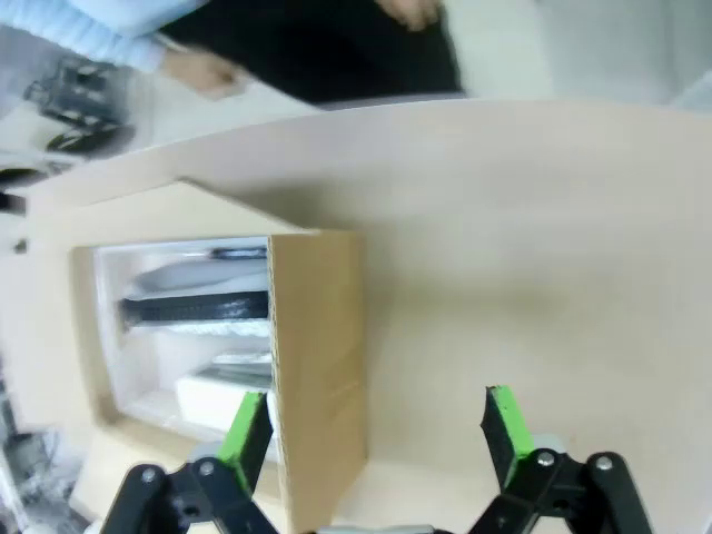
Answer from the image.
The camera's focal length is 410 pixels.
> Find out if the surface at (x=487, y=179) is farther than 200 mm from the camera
Yes.
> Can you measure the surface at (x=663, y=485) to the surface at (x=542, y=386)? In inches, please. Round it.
Close to 7 in.
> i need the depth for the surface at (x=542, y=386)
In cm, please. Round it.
Approximately 33 cm.
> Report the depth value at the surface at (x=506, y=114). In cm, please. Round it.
About 31 cm.
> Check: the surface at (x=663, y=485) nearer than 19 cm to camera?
No.
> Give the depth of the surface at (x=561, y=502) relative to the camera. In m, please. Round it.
Around 0.09 m.
